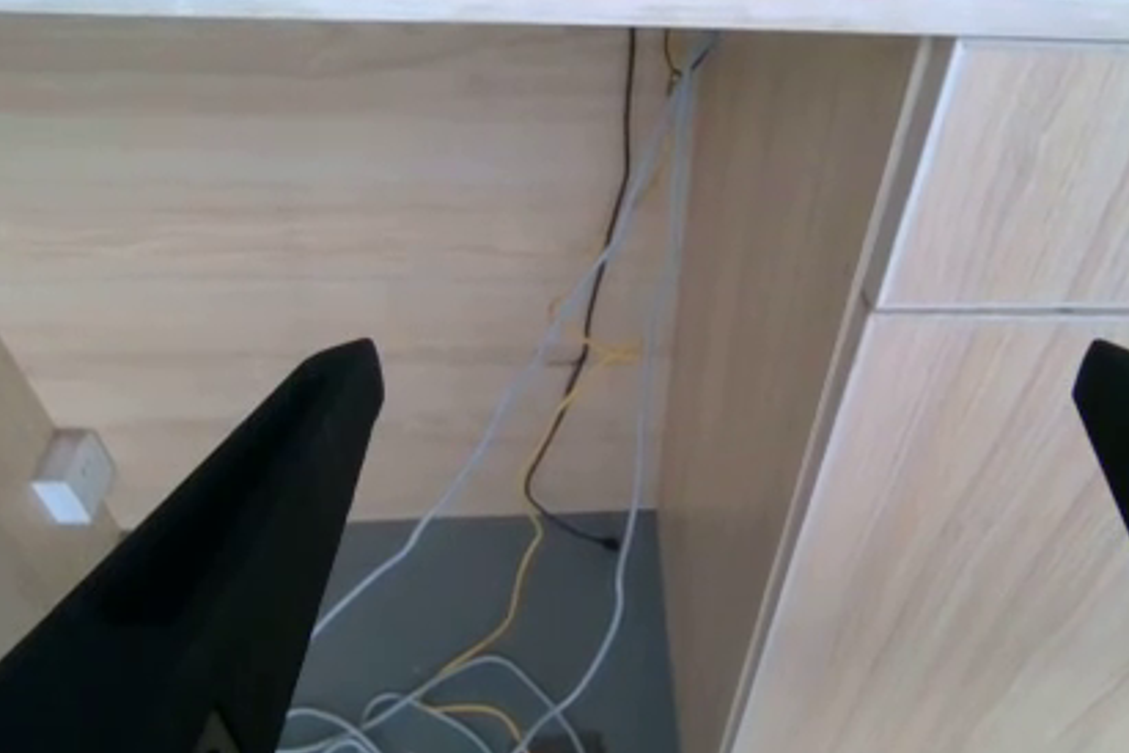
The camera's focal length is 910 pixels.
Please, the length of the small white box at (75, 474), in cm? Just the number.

10.8

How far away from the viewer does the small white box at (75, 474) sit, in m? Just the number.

1.049

